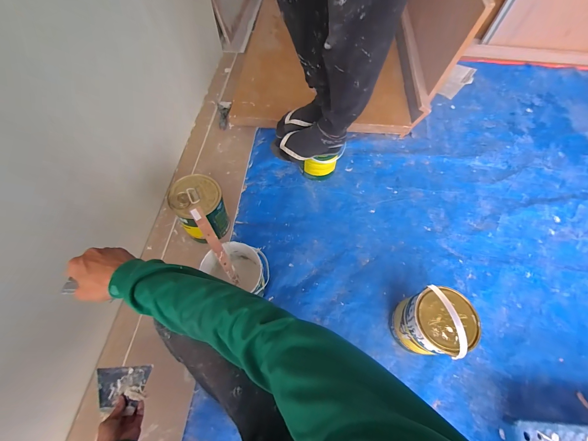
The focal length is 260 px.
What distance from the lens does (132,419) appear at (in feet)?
1.938

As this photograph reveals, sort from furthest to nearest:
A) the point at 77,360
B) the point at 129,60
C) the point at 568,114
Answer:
the point at 568,114 > the point at 129,60 > the point at 77,360

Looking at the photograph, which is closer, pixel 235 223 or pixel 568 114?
pixel 235 223

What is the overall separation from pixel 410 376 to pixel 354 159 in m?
0.834

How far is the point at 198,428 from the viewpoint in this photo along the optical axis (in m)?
0.710

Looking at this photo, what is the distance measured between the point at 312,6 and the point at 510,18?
1373 millimetres

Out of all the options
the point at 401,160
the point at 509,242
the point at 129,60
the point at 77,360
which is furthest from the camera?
the point at 401,160

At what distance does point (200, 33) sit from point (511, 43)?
1.649 meters

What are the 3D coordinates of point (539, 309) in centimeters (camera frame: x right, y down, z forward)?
(82.1, 29.7, 86.2)

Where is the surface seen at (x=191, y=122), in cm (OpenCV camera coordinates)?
(-48.1, -45.7, 120.6)

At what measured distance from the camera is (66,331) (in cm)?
65.3

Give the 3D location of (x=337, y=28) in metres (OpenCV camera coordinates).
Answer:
(0.087, -0.386, 0.518)

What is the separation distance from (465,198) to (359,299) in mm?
636

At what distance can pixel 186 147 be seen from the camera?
1.169 m

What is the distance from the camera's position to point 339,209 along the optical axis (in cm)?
103.8

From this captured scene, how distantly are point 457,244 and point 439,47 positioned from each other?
2.769 ft

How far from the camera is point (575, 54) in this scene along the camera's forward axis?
1.427 metres

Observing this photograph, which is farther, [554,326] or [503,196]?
[503,196]

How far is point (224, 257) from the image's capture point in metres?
0.736

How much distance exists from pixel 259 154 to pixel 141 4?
0.621 metres

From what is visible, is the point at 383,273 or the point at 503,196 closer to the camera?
the point at 383,273

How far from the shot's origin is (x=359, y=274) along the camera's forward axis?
0.925 meters

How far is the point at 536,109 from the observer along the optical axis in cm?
131.4
